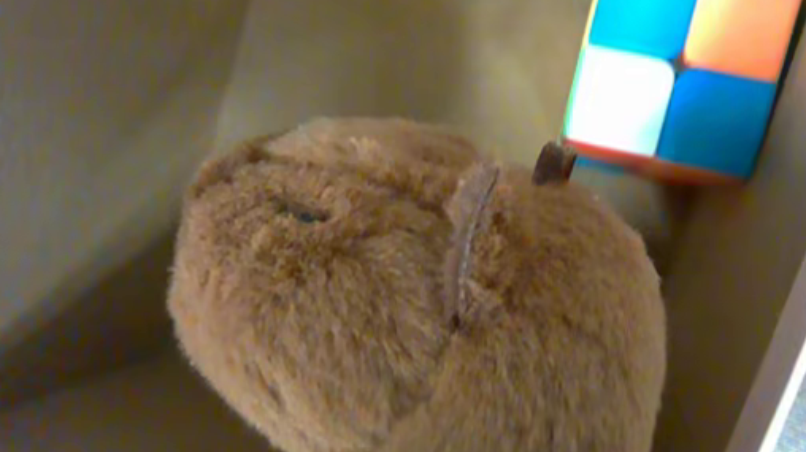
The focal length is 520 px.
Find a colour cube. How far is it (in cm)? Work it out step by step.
Pixel: (684, 51)
Edge pixels: (585, 42), (777, 92)
Size in pixels = sqrt((777 - 585)^2 + (92 - 42)^2) = 198 px
Real size: about 5.0 cm
Distance from the camera = focal length * real size / size in pixels = 520 * 5.0 / 198 = 13.1 cm
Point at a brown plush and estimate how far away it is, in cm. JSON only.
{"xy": [416, 300], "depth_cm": 6.9}
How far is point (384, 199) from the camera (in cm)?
7.6
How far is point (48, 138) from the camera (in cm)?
13.8
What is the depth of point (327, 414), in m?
0.07
